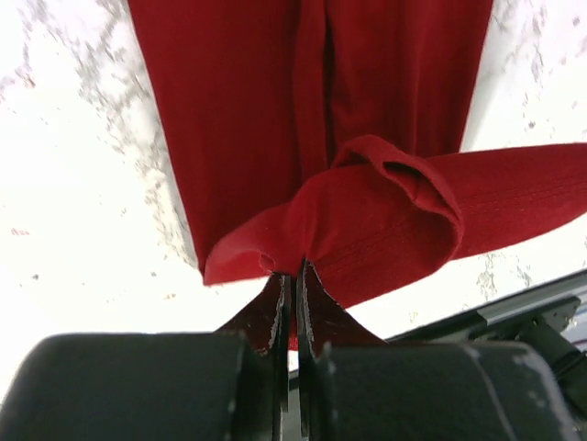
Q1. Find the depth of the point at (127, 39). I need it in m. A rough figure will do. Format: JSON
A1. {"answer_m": 0.18}

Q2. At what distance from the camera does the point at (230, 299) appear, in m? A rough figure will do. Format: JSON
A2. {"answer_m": 0.30}

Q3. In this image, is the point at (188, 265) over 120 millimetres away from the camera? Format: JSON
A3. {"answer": true}

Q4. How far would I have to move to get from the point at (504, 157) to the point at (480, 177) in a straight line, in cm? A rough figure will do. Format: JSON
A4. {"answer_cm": 2}

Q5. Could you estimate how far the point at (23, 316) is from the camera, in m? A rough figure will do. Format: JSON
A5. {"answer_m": 0.24}

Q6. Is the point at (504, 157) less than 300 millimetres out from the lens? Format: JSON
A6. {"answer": true}

